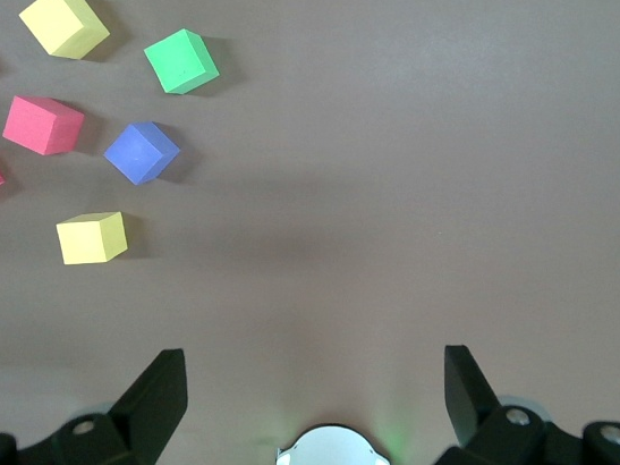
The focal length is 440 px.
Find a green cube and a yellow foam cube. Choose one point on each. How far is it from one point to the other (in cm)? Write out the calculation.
Green cube: at (181, 62), depth ≈ 56.0 cm
Yellow foam cube: at (61, 19), depth ≈ 55.2 cm
Offset across the image ≈ 16.0 cm
Depth offset = 56.0 - 55.2 = 0.8 cm
Total distance = √(offset across the image² + depth offset²) = √(16.0² + 0.8²) = 16.0 cm
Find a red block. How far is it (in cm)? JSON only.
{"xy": [43, 125], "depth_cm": 58.1}
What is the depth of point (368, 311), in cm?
68.2
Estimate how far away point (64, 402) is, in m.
0.74
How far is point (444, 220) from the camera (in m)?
0.65
